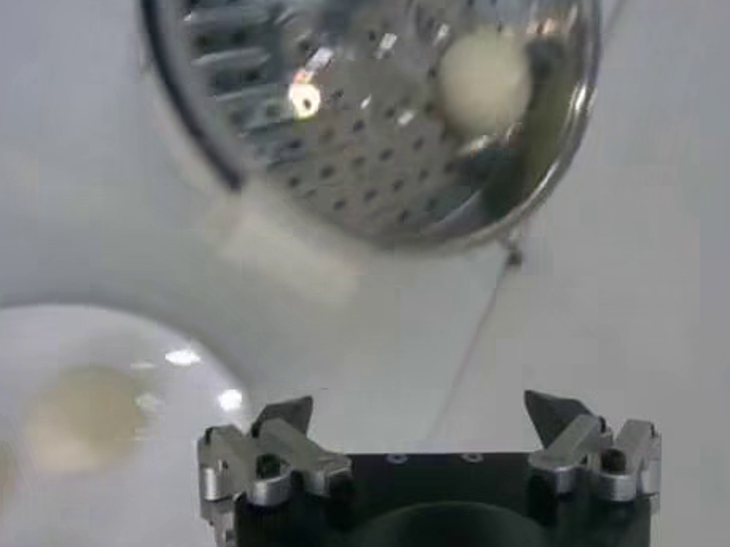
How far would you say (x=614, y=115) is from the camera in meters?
0.615

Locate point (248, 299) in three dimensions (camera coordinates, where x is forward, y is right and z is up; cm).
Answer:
(48.2, -10.4, -2.4)

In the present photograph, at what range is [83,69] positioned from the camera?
41.2cm

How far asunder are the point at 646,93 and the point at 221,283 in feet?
1.697

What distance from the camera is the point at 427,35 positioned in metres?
0.383

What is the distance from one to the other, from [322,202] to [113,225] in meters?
0.185

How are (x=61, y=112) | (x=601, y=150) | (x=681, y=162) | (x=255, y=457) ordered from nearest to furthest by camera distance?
1. (x=255, y=457)
2. (x=61, y=112)
3. (x=681, y=162)
4. (x=601, y=150)

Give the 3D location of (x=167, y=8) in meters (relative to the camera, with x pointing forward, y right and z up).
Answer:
(0.294, -0.107, 0.144)

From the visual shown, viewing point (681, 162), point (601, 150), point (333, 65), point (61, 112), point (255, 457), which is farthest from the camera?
point (601, 150)

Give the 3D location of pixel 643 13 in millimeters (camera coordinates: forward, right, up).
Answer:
(652, 358, 334)

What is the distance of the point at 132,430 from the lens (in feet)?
1.441

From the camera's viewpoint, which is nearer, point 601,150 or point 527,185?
point 527,185

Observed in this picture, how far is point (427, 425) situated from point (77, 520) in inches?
13.41

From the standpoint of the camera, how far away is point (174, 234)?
450 millimetres

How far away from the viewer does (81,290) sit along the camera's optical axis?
16.56 inches

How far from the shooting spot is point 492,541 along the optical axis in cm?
12.3

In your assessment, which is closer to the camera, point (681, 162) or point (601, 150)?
point (681, 162)

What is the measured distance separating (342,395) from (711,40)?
1.811ft

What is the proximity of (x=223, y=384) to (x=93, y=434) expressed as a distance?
0.105m

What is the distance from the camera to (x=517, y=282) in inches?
23.89

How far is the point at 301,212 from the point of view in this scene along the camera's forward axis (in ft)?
0.939

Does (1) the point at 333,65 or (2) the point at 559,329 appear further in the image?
(2) the point at 559,329

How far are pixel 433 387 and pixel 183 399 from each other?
0.268 meters
